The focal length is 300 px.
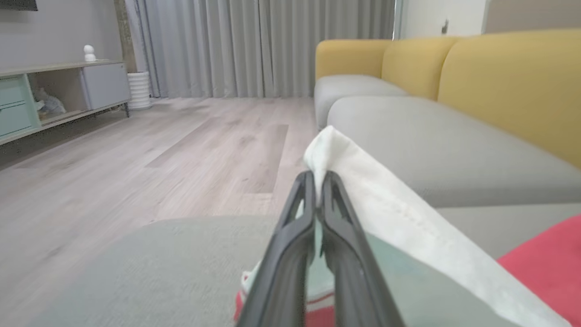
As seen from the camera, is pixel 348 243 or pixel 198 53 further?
pixel 198 53

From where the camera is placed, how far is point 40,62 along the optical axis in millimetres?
2209

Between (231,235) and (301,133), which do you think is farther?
(301,133)

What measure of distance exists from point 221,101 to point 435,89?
8.297 ft

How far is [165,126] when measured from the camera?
245.4cm

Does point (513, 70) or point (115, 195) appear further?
point (115, 195)

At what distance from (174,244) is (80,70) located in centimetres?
236.5

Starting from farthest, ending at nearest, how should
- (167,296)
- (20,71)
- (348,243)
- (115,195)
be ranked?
(20,71), (115,195), (167,296), (348,243)

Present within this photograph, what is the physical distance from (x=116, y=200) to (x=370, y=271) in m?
1.45

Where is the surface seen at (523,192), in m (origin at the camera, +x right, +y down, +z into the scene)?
(0.489, 0.062, 0.572)

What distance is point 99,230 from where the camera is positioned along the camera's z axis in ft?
3.61

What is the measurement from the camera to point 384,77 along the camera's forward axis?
2556mm

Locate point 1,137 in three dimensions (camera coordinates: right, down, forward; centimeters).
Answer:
(-152.6, -13.7, 161.6)

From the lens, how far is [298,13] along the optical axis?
11.010ft

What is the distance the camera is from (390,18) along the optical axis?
10.872 ft

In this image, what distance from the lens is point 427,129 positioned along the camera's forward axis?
0.87 m

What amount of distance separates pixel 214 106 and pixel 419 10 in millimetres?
2205

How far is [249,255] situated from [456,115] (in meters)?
1.06

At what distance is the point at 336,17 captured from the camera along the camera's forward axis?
3.35 m

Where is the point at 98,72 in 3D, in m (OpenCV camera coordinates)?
(-1.472, -0.699, 2.342)

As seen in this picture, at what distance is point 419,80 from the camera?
1753 mm

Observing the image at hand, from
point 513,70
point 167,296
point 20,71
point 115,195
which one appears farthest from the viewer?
point 20,71

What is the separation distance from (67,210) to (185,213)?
49.4 cm
